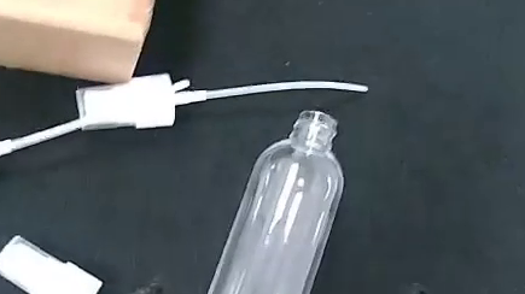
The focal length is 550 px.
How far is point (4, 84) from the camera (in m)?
0.242
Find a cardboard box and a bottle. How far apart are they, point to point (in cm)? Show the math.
Cardboard box: pixel (77, 15), depth ≈ 18.9 cm
Bottle: pixel (279, 234), depth ≈ 23.1 cm
Offset in the image plane ≈ 10.7 cm
Depth offset = 23.1 - 18.9 = 4.2 cm
Total distance = sqrt(offset in the image plane^2 + depth offset^2) = sqrt(10.7^2 + 4.2^2) = 11.5 cm
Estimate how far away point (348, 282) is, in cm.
27.4
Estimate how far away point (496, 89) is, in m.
0.302
